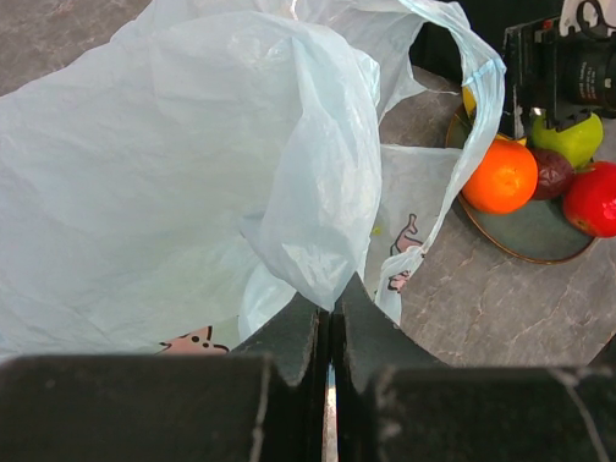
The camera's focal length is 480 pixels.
The camera sees point (594, 94) at a depth of 0.357 m.
Point (463, 356) appears at a camera distance of 0.458 m.
Of point (587, 361) and point (350, 357), the one in front from the camera's view is point (350, 357).
